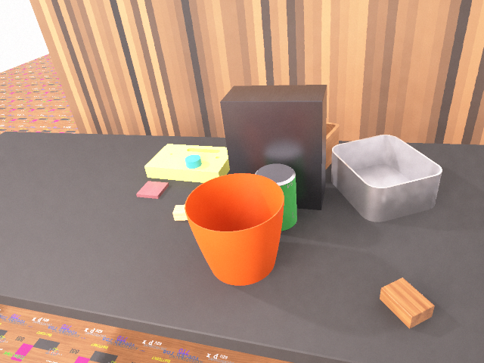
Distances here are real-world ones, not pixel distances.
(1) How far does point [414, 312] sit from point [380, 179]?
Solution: approximately 36.1 centimeters
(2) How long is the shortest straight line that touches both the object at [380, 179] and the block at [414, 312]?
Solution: approximately 15.7 centimeters
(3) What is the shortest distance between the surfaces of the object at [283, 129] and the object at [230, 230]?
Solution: approximately 8.3 centimeters
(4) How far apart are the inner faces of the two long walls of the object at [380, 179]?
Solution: approximately 14.5 centimeters
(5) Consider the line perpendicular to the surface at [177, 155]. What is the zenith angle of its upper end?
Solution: approximately 0 degrees
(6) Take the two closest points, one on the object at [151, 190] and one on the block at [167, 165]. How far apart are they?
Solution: approximately 2.4 centimeters
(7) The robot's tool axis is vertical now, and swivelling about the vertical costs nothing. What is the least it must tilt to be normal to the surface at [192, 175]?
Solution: approximately 90 degrees
